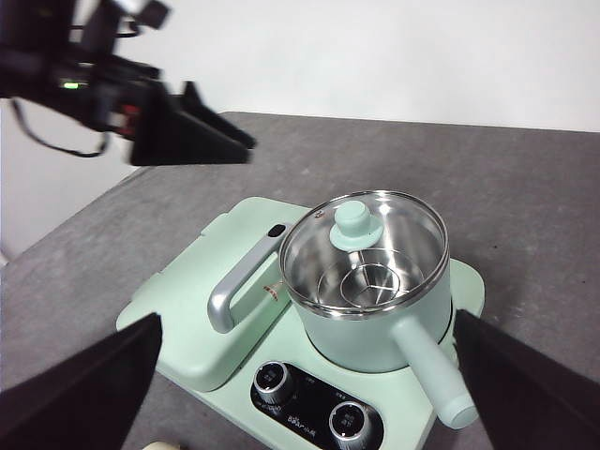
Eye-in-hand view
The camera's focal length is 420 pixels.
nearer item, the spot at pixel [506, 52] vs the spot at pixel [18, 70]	the spot at pixel [18, 70]
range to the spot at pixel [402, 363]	378 mm
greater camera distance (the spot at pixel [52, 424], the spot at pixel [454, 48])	the spot at pixel [454, 48]
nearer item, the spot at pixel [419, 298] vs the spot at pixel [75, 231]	the spot at pixel [419, 298]
